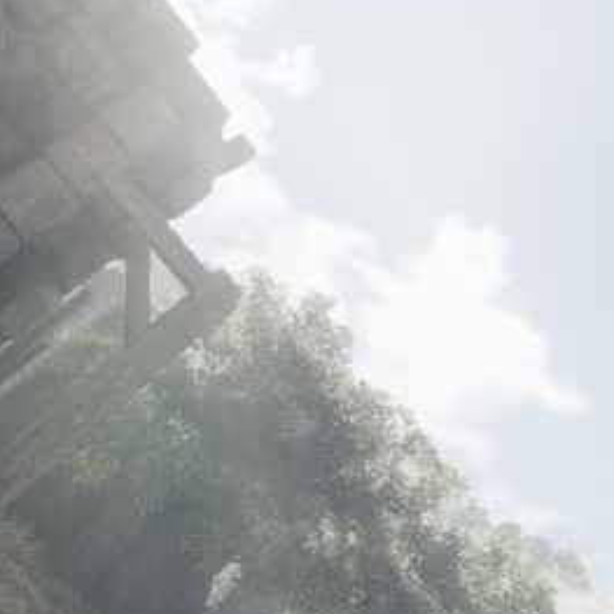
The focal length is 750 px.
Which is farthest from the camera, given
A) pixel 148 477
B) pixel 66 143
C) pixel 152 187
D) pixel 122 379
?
pixel 148 477

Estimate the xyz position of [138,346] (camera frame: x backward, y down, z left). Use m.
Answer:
(-5.99, 0.23, 1.24)

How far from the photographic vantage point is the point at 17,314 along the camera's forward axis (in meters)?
7.49

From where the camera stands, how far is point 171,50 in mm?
7921

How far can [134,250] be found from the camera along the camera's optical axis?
605 cm

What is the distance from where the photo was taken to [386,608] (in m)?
17.0

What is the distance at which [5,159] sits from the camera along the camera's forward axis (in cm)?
745

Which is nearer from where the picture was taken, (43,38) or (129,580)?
(43,38)

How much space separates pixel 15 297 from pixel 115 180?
216cm

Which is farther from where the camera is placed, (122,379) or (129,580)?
(129,580)

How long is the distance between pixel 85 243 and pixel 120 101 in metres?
1.47

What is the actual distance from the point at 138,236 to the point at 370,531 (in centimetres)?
1418

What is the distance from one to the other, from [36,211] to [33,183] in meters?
0.26

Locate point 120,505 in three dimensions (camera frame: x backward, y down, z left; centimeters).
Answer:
(-2502, 575, 551)

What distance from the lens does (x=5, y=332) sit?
7467mm

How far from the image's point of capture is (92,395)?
5.88m

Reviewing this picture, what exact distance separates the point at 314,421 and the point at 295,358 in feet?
6.08

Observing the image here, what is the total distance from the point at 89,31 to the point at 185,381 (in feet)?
39.5

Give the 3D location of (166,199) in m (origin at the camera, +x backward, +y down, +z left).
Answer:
(-7.92, -1.18, 1.42)

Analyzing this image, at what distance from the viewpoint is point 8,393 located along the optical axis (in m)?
23.2

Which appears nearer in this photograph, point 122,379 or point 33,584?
point 122,379

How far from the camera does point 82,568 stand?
24775 mm

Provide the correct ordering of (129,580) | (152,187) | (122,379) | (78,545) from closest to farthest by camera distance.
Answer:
(122,379) → (152,187) → (129,580) → (78,545)
